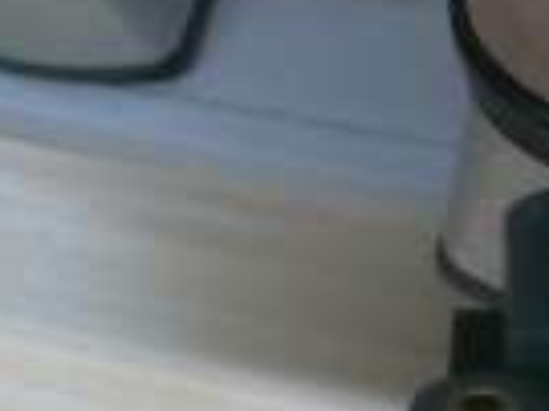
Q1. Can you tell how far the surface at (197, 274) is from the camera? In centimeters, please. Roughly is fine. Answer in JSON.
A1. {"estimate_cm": 18}

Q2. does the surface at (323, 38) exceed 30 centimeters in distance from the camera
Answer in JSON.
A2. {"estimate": false}

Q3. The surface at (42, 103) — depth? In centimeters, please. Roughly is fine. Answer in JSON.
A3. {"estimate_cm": 19}

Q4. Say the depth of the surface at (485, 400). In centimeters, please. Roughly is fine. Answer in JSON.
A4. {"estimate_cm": 7}

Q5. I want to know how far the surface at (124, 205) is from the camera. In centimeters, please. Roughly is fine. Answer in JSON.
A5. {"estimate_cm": 19}

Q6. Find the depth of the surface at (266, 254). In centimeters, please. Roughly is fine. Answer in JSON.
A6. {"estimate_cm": 18}

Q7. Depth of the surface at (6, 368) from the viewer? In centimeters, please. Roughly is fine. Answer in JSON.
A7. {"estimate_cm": 18}

